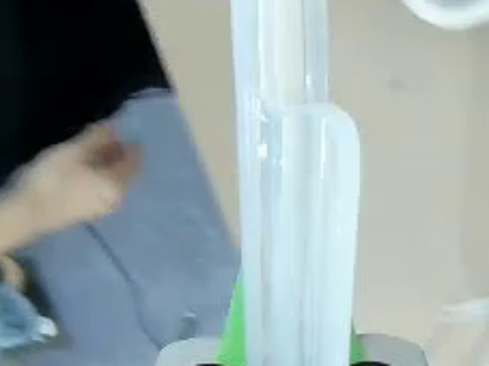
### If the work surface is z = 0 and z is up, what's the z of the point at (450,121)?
roughly 0 mm

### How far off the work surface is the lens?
roughly 447 mm

